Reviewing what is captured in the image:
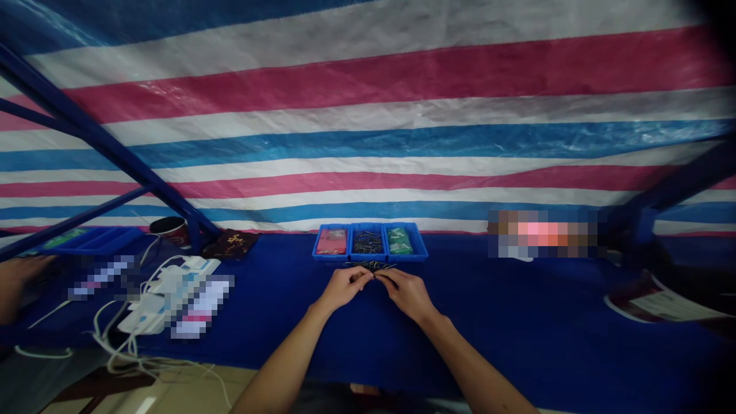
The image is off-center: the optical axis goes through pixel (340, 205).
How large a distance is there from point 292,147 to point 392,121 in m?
0.231

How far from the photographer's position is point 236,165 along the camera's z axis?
0.457 m

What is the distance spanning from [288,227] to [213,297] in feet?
0.958

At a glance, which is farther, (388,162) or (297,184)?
(297,184)

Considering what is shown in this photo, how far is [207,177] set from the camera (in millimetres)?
475

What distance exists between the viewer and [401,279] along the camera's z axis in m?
0.344

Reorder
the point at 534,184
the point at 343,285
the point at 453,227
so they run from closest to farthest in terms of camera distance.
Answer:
the point at 343,285 < the point at 534,184 < the point at 453,227

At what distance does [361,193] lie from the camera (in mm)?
516

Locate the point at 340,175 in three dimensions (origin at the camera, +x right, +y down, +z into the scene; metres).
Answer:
(-0.001, -0.107, 0.479)

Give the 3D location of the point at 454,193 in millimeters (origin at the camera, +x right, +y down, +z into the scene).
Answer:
(302, -44, 480)

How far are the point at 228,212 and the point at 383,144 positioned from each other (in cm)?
53.2

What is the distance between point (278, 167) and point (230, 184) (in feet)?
0.513

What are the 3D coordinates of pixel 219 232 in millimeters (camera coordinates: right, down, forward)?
(-432, 125, 642)

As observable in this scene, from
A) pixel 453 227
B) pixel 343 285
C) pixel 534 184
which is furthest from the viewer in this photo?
pixel 453 227

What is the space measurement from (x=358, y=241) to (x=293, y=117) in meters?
0.443

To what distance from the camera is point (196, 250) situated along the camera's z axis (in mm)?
600

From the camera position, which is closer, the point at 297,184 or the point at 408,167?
the point at 408,167

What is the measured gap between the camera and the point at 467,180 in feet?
1.383

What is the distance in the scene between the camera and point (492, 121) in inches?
12.46

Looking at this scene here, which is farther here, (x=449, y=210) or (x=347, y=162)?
(x=449, y=210)

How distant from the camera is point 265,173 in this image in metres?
0.474

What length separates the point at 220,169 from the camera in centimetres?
46.1

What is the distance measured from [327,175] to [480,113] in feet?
1.106
